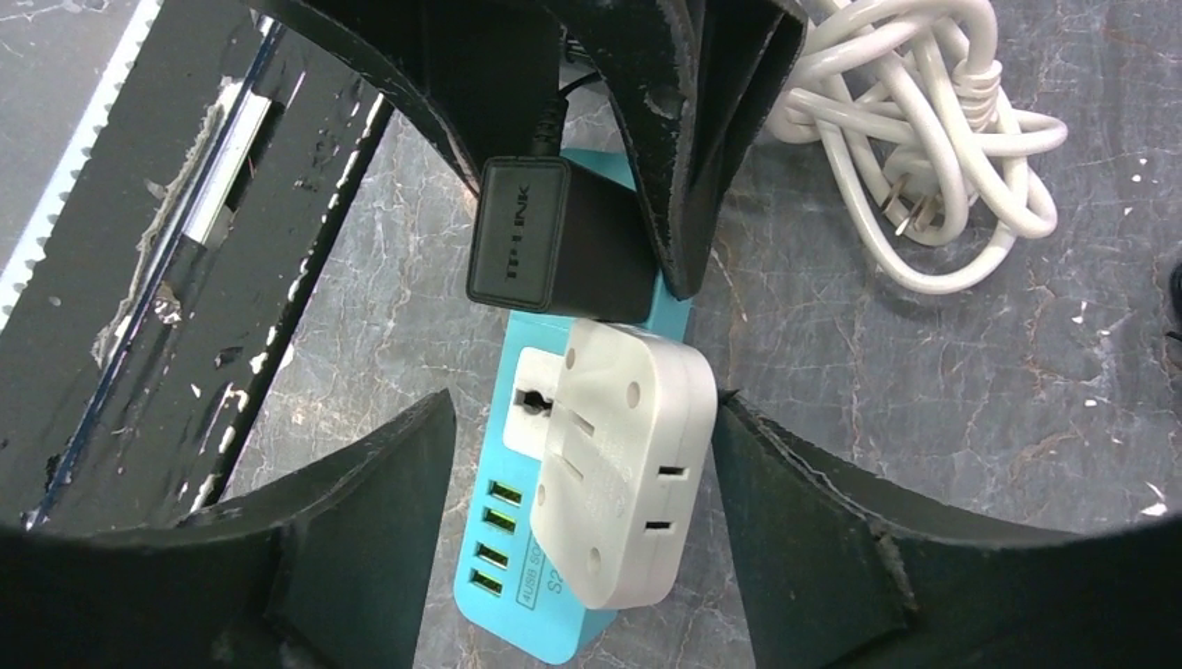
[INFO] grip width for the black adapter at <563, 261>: 3 cm
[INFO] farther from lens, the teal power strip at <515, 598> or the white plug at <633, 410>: The teal power strip
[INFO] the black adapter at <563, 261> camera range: 13 cm
